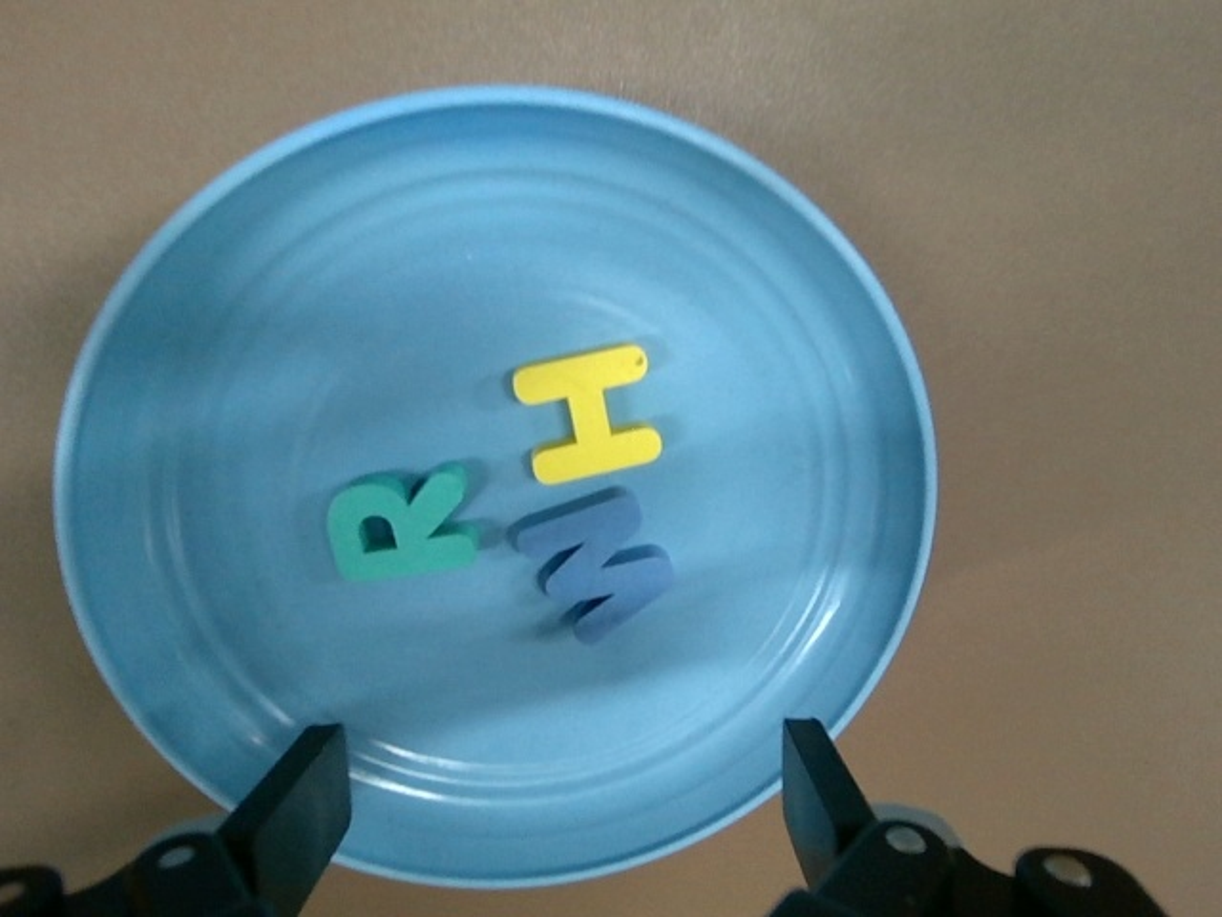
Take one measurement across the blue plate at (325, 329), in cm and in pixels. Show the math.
Real span ~ 19.2 cm
Edge pixels: (56, 487), (934, 487)
Span in the image = 934 - 56 = 878 px
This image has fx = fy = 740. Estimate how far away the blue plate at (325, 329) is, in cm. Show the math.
Distance = focal length * real span / span in the image = 740 * 19.2 / 878 = 16.2 cm
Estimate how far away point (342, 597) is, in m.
0.189
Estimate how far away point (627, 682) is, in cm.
20.7
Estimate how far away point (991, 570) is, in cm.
21.9
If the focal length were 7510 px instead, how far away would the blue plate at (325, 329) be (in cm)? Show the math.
Distance = focal length * real span / span in the image = 7510 * 19.2 / 878 = 164.2 cm
